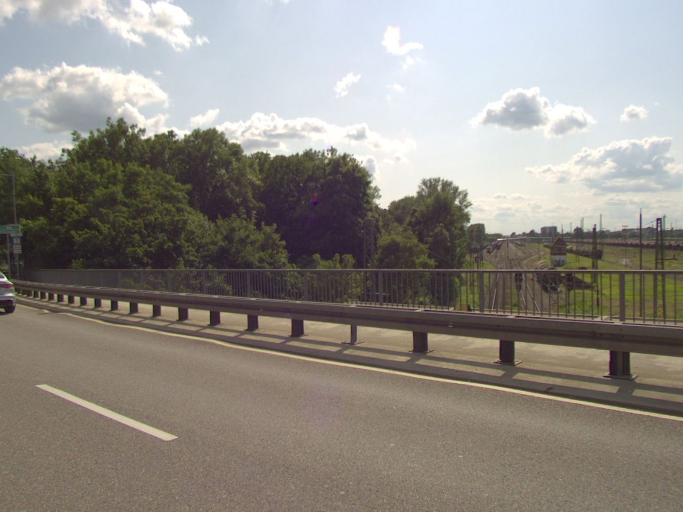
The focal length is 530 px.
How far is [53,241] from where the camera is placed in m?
35.9

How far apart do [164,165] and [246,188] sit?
10529 mm

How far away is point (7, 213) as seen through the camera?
43.8m

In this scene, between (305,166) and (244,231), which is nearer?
(244,231)

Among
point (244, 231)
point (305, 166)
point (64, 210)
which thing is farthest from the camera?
point (305, 166)

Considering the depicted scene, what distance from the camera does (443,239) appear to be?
242ft

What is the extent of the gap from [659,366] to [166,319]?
10246 mm

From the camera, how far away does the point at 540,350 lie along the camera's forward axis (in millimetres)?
7882

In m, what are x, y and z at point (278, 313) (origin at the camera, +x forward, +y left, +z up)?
(9.68, 1.17, -1.02)

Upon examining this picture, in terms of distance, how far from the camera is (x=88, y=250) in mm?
33660

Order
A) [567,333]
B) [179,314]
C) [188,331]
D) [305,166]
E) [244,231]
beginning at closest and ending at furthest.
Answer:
[567,333], [188,331], [179,314], [244,231], [305,166]

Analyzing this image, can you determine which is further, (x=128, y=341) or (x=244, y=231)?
(x=244, y=231)

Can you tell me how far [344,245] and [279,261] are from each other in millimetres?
15998

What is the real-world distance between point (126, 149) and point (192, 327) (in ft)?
168

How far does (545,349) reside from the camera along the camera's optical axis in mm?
7941

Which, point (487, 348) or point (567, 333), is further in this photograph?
point (487, 348)

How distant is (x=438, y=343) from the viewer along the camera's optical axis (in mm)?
8766

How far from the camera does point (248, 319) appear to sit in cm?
1228

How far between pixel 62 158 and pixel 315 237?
99.1ft

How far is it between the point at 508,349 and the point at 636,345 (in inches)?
82.1

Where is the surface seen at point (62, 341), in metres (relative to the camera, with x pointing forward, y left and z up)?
(10.22, 5.60, -1.68)

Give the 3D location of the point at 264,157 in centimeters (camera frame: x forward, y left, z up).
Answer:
(7191, 1055, 1311)

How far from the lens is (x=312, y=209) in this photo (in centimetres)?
6947
